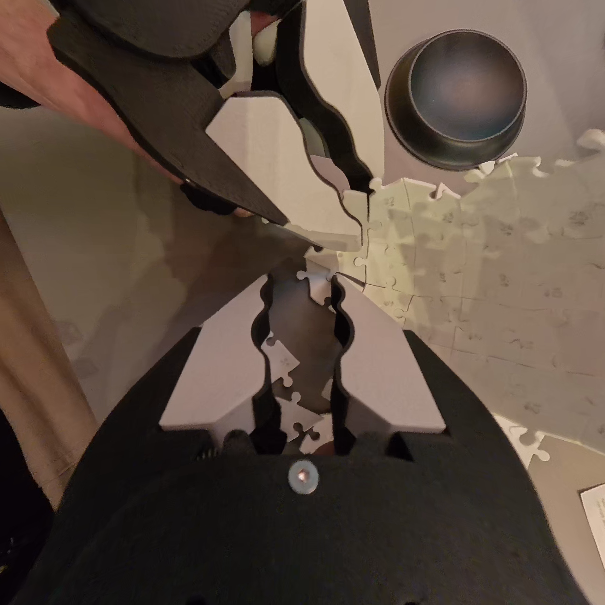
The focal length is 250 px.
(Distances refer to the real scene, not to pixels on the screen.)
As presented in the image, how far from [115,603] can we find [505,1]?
1.051 feet

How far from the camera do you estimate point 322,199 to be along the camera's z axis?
0.105 m

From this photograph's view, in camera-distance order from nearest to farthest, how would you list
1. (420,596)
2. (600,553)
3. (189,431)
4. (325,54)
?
1. (420,596)
2. (189,431)
3. (325,54)
4. (600,553)

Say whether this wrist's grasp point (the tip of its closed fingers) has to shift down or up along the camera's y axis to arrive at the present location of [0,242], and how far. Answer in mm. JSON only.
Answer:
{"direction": "up", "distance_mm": 22}

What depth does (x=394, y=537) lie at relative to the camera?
0.042 m

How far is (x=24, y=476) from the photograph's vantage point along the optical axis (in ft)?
0.465

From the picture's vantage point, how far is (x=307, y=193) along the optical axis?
0.328 feet

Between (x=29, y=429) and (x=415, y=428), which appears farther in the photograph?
(x=29, y=429)

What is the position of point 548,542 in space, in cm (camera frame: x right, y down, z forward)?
(4.4, 4.3, 4.5)

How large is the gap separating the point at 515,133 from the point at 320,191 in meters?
0.149

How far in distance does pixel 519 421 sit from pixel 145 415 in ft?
0.421

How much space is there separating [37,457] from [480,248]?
25.6 centimetres

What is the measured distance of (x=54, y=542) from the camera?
4.4 cm

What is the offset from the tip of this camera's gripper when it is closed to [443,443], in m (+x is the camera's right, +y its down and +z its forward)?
(0.033, 0.048, -0.093)

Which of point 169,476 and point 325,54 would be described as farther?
point 325,54

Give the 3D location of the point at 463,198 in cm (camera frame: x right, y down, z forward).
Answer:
(6.6, -4.3, 10.4)

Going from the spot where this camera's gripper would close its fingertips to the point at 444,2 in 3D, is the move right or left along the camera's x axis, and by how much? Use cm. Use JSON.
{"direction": "right", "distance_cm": 9.3}

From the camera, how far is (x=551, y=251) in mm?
86

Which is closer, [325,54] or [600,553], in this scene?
[325,54]

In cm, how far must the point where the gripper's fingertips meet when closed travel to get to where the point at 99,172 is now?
14.0

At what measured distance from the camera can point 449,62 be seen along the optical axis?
0.152 metres

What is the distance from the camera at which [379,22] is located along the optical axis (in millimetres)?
166

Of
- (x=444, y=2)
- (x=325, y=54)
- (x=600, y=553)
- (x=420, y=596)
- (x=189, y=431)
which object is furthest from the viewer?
(x=444, y=2)

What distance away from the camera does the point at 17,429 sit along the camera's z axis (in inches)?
5.70

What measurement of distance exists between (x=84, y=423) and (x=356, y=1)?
0.239 meters

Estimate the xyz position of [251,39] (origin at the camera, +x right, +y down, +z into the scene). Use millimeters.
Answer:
(-19, -98, 95)

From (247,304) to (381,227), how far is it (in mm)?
80
